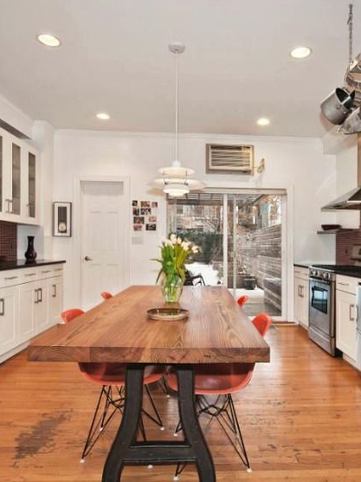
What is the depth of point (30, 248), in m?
4.180
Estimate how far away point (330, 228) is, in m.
4.496
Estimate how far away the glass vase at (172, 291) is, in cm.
217.0
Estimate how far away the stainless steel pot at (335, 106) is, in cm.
238.5
